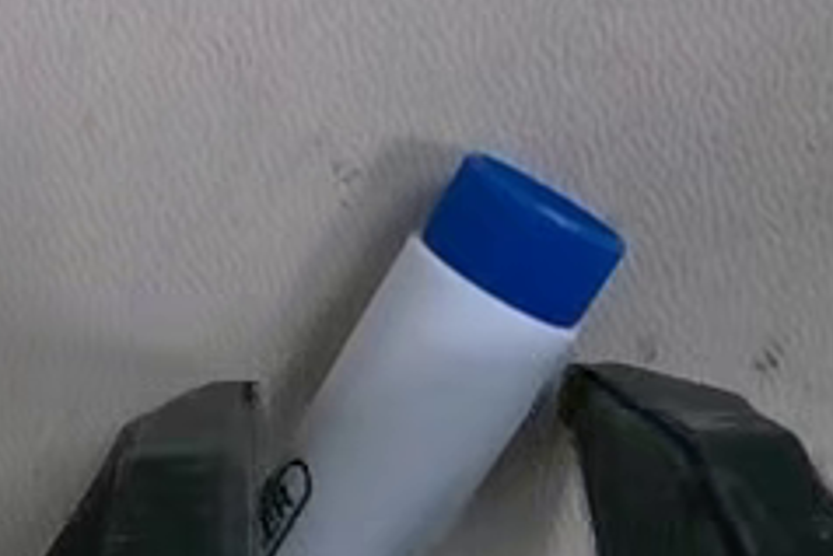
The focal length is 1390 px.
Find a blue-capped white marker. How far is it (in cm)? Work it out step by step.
Position in the image: (425, 400)
Opposite edges: (296, 429), (452, 522)
Span in pixels = sqrt((452 - 296)^2 + (522 - 429)^2) = 182 px
Real span: about 1.3 cm
Depth = focal length * real span / span in pixels = 1390 * 1.3 / 182 = 9.9 cm
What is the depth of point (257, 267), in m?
0.108
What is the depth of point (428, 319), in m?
0.094
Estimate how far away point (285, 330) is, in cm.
10.9
